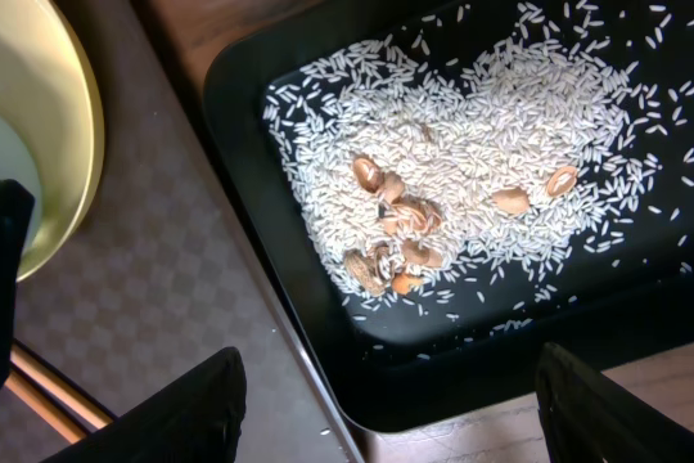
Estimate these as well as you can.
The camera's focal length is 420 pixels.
you're the gripper. is the black tray at pixel x=648, y=308 less than 10 centimetres from your fingertips?
No

